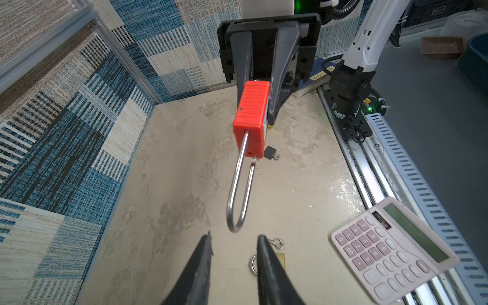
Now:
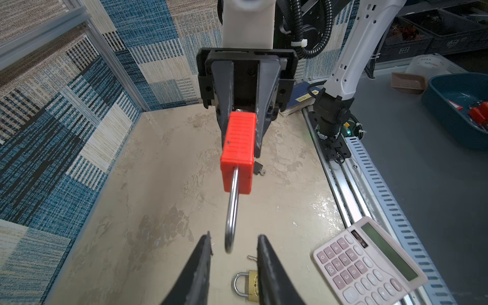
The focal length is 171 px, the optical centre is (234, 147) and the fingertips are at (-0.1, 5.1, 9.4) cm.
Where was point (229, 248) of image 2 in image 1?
[233, 227]
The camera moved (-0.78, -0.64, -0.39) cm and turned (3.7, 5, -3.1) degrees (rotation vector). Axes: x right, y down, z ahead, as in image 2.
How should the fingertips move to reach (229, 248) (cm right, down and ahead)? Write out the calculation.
Match in image 1: (233, 227)
Lens distortion: small
Without the rotation = (233, 227) rotated by (-3.7, -5, 3.1) degrees = (213, 241)
Parallax in x = 213 − 229 = -16 px
Pixels from centre = 213 − 234 = -21 px
Depth = (focal length × move right − pixels from centre × move ahead) / parallax = (171 × (-0.78) − (-21) × (-0.39)) / (-16) = (-133.38 − 8.19) / (-16) = -141.57 / (-16) = 8.8 cm
Right of the camera ≈ -0.2 cm
Down from the camera ≈ 4.9 cm
From the fingertips = (right, down, depth) − fingertips = (-0.2, 4.9, 8.8) − (-0.1, 5.1, 9.4) = (-0.1, -0.2, -0.6) cm
Would the fingertips close on that exact spot? yes
